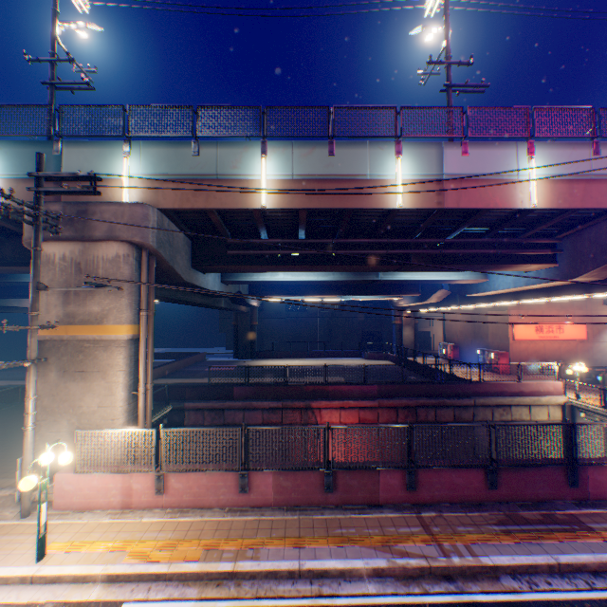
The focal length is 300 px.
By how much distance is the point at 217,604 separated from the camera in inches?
228

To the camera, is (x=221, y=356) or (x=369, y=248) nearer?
(x=369, y=248)

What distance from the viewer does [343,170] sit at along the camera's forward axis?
11.3 metres

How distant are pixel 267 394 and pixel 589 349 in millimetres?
29749

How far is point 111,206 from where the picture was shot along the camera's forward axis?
33.6 feet

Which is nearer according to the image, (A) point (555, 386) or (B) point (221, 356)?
(A) point (555, 386)

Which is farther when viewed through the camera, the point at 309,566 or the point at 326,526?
the point at 326,526

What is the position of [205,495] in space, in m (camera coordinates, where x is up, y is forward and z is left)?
(-5.35, 8.45, 2.73)

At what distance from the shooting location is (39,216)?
8539mm

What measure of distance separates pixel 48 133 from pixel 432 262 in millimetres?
17027

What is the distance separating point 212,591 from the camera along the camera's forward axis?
607 centimetres

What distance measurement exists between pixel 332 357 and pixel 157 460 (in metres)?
26.1

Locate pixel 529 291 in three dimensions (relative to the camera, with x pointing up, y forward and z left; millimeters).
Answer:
(718, 18391, -13707)

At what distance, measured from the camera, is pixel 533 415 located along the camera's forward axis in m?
19.2

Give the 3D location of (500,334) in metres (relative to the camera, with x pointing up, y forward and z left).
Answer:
(-2.92, 28.77, -18.65)

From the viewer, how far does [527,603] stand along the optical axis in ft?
18.9

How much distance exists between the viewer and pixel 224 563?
6.50m

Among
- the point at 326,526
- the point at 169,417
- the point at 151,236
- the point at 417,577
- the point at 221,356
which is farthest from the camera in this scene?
the point at 221,356

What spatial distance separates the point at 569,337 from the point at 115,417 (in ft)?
115

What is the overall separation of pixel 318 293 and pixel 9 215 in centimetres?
2507

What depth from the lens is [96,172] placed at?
1111 centimetres

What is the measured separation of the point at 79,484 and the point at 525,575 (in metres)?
11.1

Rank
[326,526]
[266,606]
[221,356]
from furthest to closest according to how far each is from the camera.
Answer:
[221,356]
[326,526]
[266,606]
